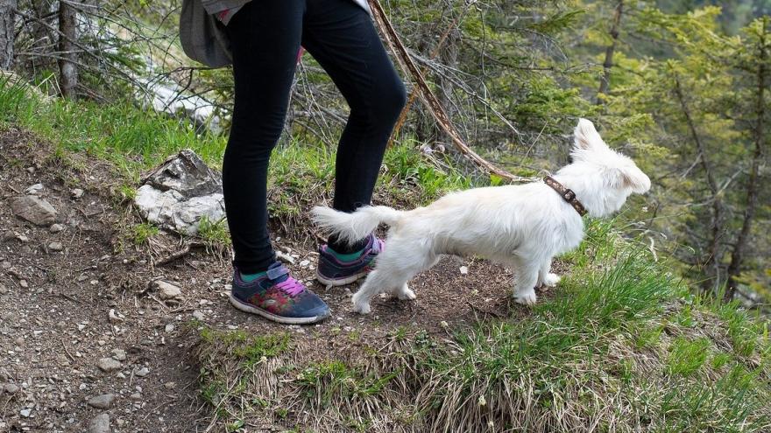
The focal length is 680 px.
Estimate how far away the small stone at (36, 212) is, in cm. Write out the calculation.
Edge pixels: (10, 200), (56, 220)
True size across the view ≈ 27.8 cm
Apparent size = √((56 - 10)² + (220 - 200)²) = 50 px
Distance from the camera = focal length · true size / apparent size = 680 · 27.8 / 50 = 378.1 cm
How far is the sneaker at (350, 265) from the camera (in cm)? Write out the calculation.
Edge pixels: (317, 264), (381, 251)
True size across the view ≈ 34.9 cm
Apparent size = √((381 - 317)² + (264 - 251)²) = 65 px
Distance from the camera = focal length · true size / apparent size = 680 · 34.9 / 65 = 365.1 cm
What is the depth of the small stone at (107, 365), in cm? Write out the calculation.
Edge pixels: (96, 364), (122, 364)
True size across the view ≈ 11.5 cm
Apparent size = 122 - 96 = 26 px
Distance from the camera = focal length · true size / apparent size = 680 · 11.5 / 26 = 300.8 cm
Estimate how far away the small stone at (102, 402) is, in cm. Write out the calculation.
Edge pixels: (87, 403), (114, 399)
True size across the view ≈ 11.5 cm
Apparent size = √((114 - 87)² + (403 - 399)²) = 27 px
Distance from the camera = focal length · true size / apparent size = 680 · 11.5 / 27 = 289.6 cm
